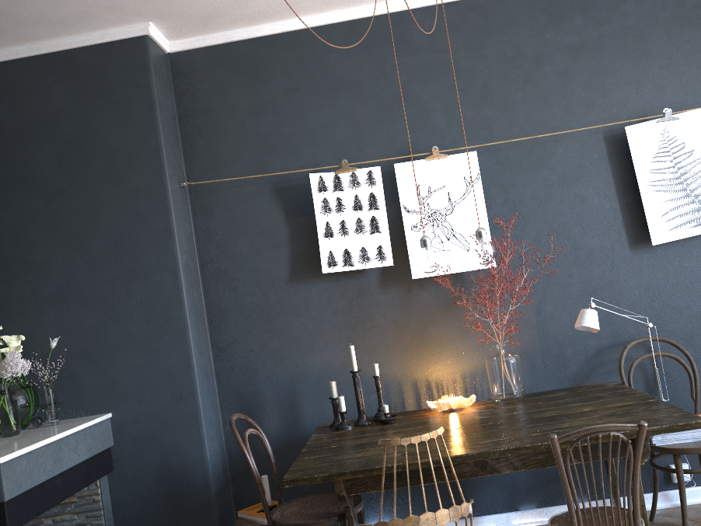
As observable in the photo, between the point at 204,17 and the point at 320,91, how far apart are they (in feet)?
2.42

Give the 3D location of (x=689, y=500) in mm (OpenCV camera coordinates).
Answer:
(1817, 1274, 3661)

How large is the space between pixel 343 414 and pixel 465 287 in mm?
997

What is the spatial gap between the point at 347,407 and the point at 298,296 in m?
0.68

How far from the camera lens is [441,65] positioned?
12.8 ft

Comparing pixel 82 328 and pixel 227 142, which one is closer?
pixel 82 328

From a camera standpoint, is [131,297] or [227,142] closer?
[131,297]

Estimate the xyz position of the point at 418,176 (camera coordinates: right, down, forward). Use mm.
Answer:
(375, -475, 3790)

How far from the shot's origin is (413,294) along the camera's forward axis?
3859mm

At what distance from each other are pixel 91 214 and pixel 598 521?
2.87 meters

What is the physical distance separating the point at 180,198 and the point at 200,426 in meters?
1.25

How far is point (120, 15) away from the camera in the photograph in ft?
11.7

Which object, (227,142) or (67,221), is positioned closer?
(67,221)

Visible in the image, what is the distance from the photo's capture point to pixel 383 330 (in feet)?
12.7

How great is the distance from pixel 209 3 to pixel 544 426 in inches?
104

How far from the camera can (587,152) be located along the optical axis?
3815 mm

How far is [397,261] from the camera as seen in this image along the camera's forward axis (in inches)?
153

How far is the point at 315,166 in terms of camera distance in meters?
3.94

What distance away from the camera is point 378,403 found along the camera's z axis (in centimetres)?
385

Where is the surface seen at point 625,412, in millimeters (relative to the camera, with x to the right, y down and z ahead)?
(1136, 620, 2831)

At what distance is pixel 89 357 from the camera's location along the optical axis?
3.69 metres
